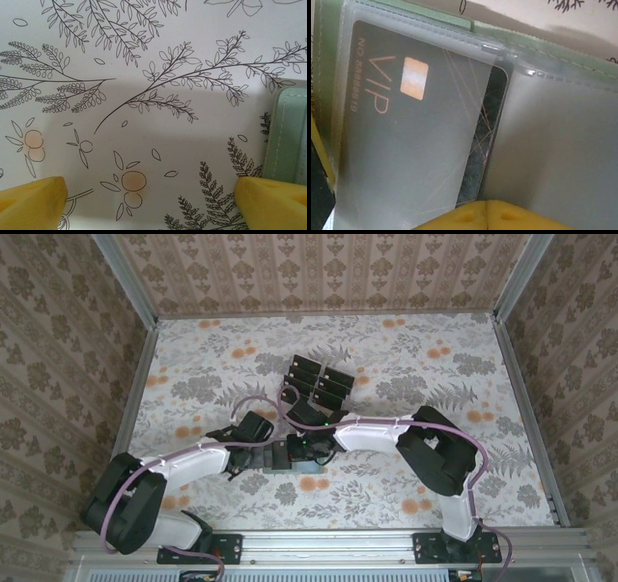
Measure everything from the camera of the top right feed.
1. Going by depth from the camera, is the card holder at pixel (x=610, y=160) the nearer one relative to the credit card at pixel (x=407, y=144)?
yes
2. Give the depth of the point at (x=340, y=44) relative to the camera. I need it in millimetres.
110 millimetres
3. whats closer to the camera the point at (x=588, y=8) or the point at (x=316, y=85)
the point at (x=588, y=8)
